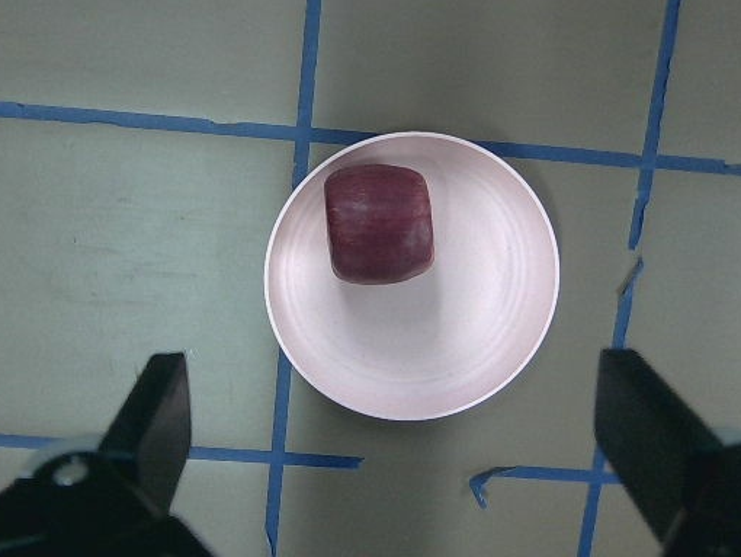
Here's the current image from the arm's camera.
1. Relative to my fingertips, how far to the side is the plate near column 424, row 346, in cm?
right: 4.0 centimeters
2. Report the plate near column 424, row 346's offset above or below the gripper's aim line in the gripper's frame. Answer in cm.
down: 12.4 centimeters
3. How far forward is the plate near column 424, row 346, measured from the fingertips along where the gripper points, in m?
0.299 meters
